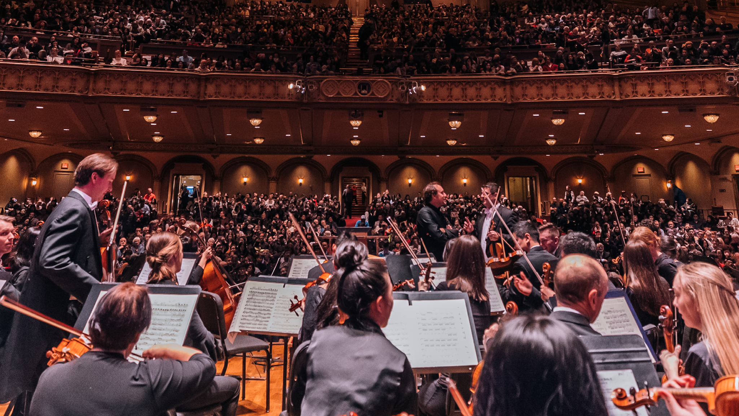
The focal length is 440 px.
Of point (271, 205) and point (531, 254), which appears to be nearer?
point (531, 254)

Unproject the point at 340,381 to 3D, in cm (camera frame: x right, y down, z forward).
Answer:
(-9, 54, 136)

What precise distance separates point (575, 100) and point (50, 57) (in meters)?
15.4

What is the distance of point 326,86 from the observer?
529 inches

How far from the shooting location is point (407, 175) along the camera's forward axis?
61.1 ft

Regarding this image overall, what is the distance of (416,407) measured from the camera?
144cm

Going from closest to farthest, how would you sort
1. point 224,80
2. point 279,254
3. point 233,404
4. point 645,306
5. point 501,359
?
point 501,359, point 233,404, point 645,306, point 279,254, point 224,80

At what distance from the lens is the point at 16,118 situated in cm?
1388

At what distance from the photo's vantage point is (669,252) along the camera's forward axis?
13.1 ft

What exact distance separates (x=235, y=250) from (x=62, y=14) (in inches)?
531

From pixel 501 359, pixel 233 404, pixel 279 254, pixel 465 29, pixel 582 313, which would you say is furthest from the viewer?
pixel 465 29

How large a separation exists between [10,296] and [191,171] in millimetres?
16324

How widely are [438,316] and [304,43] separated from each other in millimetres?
15576

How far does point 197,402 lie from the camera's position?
223 centimetres

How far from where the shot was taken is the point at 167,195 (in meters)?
17.8

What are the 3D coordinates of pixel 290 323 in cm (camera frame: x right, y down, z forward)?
(-54, 79, 301)

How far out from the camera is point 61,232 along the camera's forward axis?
2.15 m

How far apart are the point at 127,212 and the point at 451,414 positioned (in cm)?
1090

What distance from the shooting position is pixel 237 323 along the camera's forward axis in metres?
2.92

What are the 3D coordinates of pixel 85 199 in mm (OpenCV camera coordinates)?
(-1494, -43, 2314)

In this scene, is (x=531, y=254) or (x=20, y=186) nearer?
(x=531, y=254)

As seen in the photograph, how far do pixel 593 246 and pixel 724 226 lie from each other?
11803 millimetres

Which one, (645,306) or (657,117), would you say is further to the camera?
(657,117)
